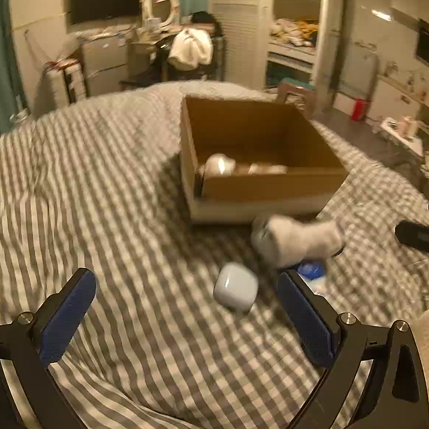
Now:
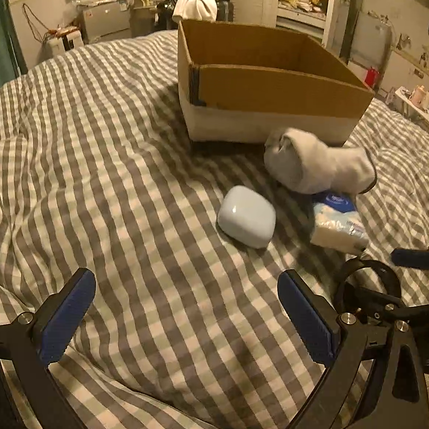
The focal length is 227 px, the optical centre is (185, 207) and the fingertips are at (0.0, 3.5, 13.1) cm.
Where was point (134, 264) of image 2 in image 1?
[154, 326]
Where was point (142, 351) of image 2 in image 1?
[163, 383]
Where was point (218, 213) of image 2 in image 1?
[215, 287]
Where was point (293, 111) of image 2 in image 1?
[276, 197]
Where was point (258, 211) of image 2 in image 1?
[244, 283]
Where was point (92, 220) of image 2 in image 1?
[120, 292]
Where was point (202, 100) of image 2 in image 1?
[203, 196]
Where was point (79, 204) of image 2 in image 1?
[106, 277]
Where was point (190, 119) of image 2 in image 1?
[193, 208]
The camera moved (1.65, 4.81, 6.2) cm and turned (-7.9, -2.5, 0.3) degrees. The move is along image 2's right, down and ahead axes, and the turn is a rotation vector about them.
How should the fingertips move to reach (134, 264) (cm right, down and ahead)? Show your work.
Match in image 1: (154, 326)
Lens distortion: large, but it mostly cancels out here
With the camera's turn undone = (154, 326) rotated by (7.9, 2.5, -0.3) degrees = (166, 288)
Parallax in x = 166 - 134 = 32 px
Pixels from centre = 166 - 185 = -19 px
Depth = (focal length × move right - pixels from centre × move ahead) / parallax = (227 × 1.65 - (-19) × 6.2) / 32 = (374.55 - (-117.8)) / 32 = 492.35 / 32 = 15.4 cm
Right of the camera ≈ -3.7 cm
Down from the camera ≈ 4.1 cm
Offset = (right, down, depth) - fingertips = (-3.7, 4.1, 15.4) - (0.0, 3.5, 13.1) = (-3.7, 0.6, 2.3) cm
Between the fingers? no
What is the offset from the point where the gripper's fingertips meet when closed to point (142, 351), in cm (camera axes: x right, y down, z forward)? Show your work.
Match in image 1: (163, 383)
Lens distortion: large, but it mostly cancels out here
With the camera's turn undone = (163, 383) rotated by (7.9, 2.5, -0.3) degrees = (175, 337)
Parallax in x = 175 - 142 = 33 px
Pixels from centre = 175 - 185 = -10 px
Depth = (focal length × move right - pixels from centre × move ahead) / parallax = (227 × 1.65 - (-10) × 6.2) / 33 = (374.55 - (-62)) / 33 = 436.55 / 33 = 13.2 cm
Right of the camera ≈ -3.0 cm
Down from the camera ≈ 10.0 cm
Offset = (right, down, depth) - fingertips = (-3.0, 10.0, 13.2) - (0.0, 3.5, 13.1) = (-3.0, 6.5, 0.1) cm
Between the fingers? no
